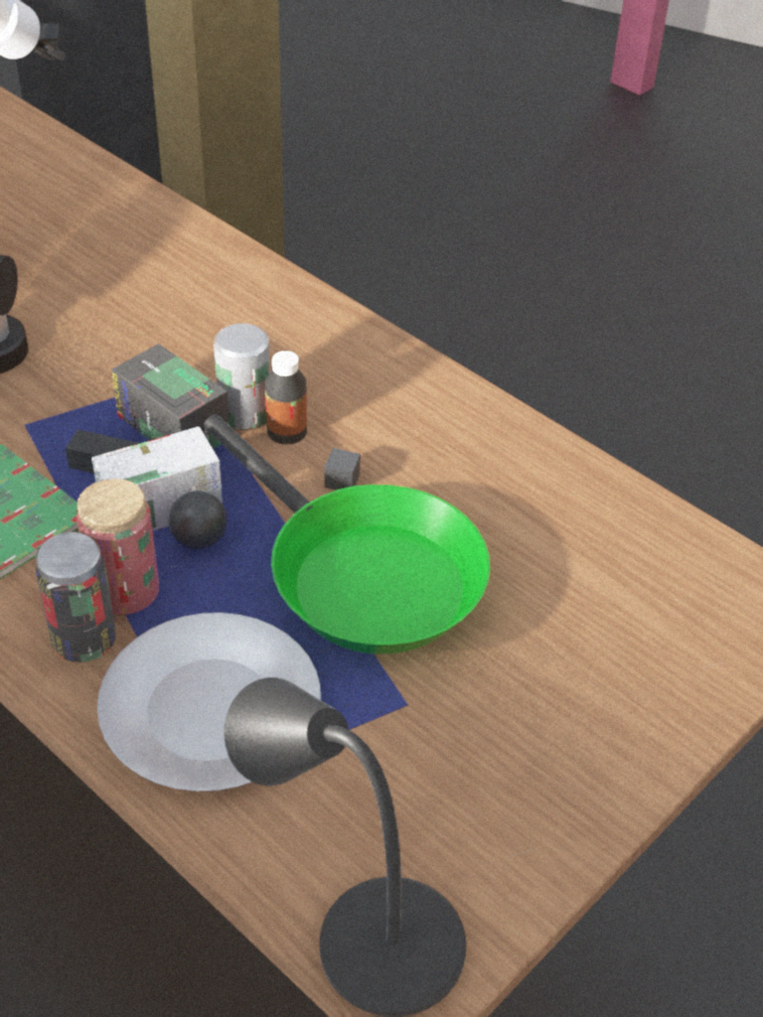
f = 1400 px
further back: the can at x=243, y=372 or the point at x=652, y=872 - the point at x=652, y=872
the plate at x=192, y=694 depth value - 1.45 meters
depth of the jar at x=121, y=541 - 1.45 meters
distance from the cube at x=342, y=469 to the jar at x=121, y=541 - 0.32 meters
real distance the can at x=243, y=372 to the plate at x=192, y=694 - 0.43 meters
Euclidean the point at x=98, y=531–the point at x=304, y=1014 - 0.87 meters
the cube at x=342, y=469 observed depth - 1.66 meters
